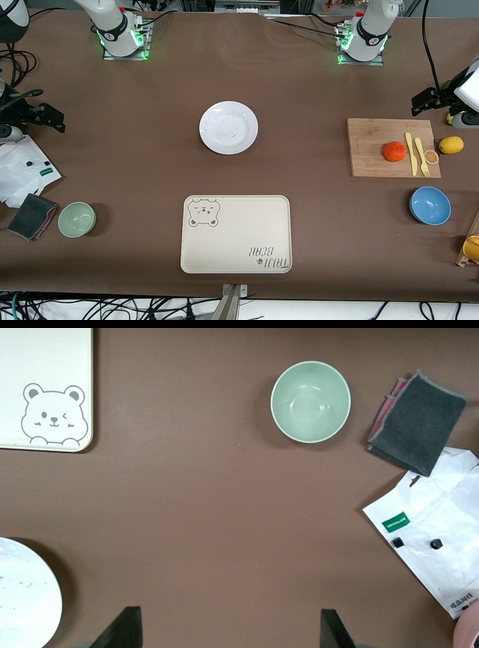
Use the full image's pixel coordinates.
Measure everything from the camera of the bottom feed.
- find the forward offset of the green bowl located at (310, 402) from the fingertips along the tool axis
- Estimated 35.8 centimetres.
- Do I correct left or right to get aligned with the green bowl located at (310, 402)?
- Right.
